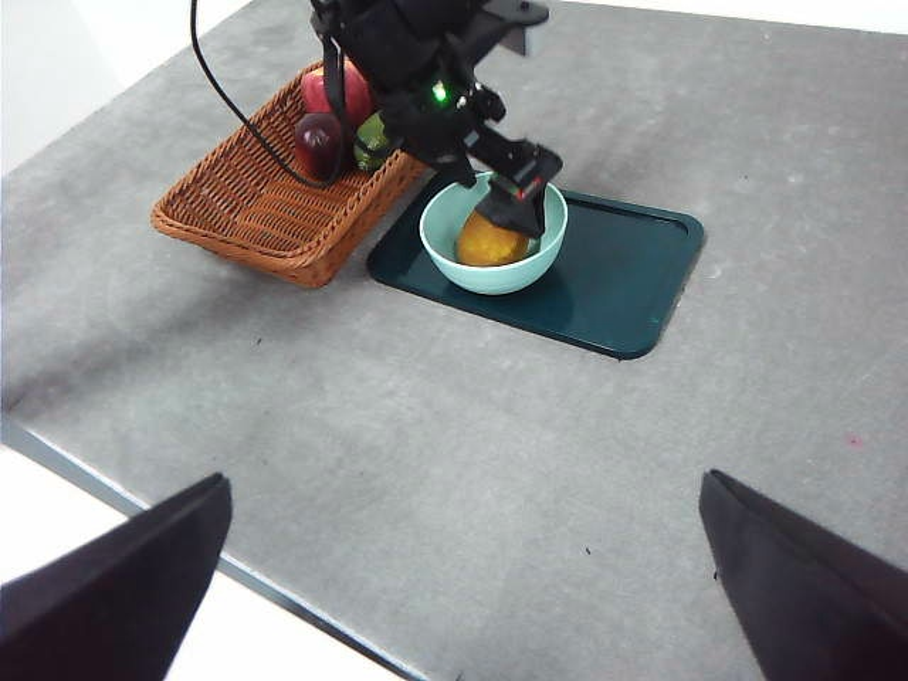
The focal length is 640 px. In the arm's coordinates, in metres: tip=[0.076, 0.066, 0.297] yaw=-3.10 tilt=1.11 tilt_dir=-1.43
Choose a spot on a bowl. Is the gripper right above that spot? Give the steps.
Bowl: at (447, 227)
Going straight down, the gripper lands: below the picture
Gap right in the picture ≈ -0.060 m
Gap up in the picture ≈ 0.372 m
Picture right, in the arm's axes = (cos(yaw), sin(yaw)) = (cos(-3.10), sin(-3.10)) = (-0.999, -0.042)
Picture up, in the arm's axes = (-sin(yaw), cos(yaw)) = (0.042, -0.999)
Move = gap right · picture right + gap up · picture up = -0.060 · (-0.999, -0.042) + 0.372 · (0.042, -0.999) = (0.076, -0.369) m
Goal = tip + move = (0.076, 0.066) + (0.076, -0.369) = (0.152, -0.303) m
Length of the move = √(0.076² + (-0.369)²) = 0.377 m
Lined up (within 0.02 m)? 0.377 ≥ 0.02, so no
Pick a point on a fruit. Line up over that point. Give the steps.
Fruit: at (480, 244)
Going straight down, the gripper lands: below the picture
Gap right in the picture ≈ -0.031 m
Gap up in the picture ≈ 0.340 m
Picture right, in the arm's axes = (cos(yaw), sin(yaw)) = (cos(-3.10), sin(-3.10)) = (-0.999, -0.042)
Picture up, in the arm's axes = (-sin(yaw), cos(yaw)) = (0.042, -0.999)
Move = gap right · picture right + gap up · picture up = -0.031 · (-0.999, -0.042) + 0.340 · (0.042, -0.999) = (0.045, -0.338) m
Goal = tip + move = (0.076, 0.066) + (0.045, -0.338) = (0.121, -0.272) m
Length of the move = √(0.045² + (-0.338)²) = 0.341 m
Lined up before moving (within 0.02 m)? 0.341 ≥ 0.02, so no
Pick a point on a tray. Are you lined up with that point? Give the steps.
Tray: at (624, 285)
Going straight down, the gripper lands: below the picture
Gap right in the picture ≈ 0.080 m
Gap up in the picture ≈ 0.322 m
Picture right, in the arm's axes = (cos(yaw), sin(yaw)) = (cos(-3.10), sin(-3.10)) = (-0.999, -0.042)
Picture up, in the arm's axes = (-sin(yaw), cos(yaw)) = (0.042, -0.999)
Move = gap right · picture right + gap up · picture up = 0.080 · (-0.999, -0.042) + 0.322 · (0.042, -0.999) = (-0.066, -0.325) m
Goal = tip + move = (0.076, 0.066) + (-0.066, -0.325) = (0.010, -0.259) m
Length of the move = √((-0.066)² + (-0.325)²) = 0.332 m
Lined up (within 0.02 m)? 0.332 ≥ 0.02, so no
